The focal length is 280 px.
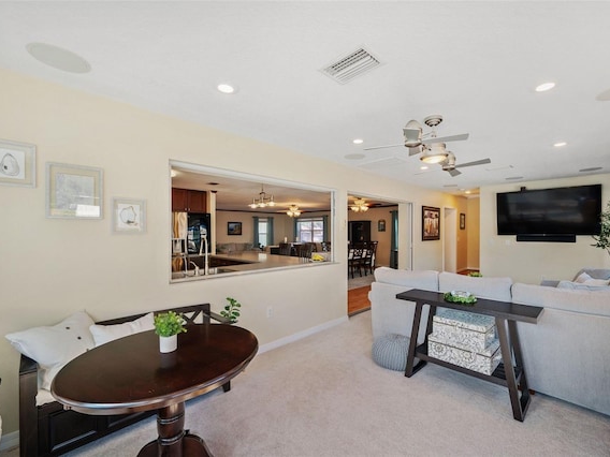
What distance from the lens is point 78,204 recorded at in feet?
7.25

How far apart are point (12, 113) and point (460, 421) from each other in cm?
380

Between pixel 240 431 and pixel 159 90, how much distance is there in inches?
102

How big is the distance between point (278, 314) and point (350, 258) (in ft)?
17.2

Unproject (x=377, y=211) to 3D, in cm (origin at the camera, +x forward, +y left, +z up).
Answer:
(1085, -291, 66)

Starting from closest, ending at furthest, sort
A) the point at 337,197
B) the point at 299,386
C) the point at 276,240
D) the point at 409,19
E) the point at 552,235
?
the point at 409,19
the point at 299,386
the point at 337,197
the point at 552,235
the point at 276,240

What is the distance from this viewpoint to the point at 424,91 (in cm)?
209

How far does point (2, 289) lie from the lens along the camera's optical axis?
6.35 feet

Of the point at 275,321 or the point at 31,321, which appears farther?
the point at 275,321

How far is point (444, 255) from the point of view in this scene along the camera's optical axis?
24.3 feet

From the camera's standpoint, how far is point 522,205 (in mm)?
5817

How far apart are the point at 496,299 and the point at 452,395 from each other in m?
0.92

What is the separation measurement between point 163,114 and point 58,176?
962 mm

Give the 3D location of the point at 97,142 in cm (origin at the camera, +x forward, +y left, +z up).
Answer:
(229, 162, 68)

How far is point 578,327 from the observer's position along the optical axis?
2.01m

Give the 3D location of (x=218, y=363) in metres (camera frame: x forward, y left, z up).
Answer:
(1.40, 0.42, -0.67)

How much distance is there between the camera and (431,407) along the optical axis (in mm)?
2165

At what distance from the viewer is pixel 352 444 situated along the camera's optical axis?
182 cm

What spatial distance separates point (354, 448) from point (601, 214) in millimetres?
6419

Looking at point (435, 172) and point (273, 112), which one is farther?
point (435, 172)

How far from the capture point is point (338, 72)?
73.5 inches

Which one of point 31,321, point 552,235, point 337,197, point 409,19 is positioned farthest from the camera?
point 552,235

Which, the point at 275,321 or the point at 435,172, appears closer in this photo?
the point at 275,321
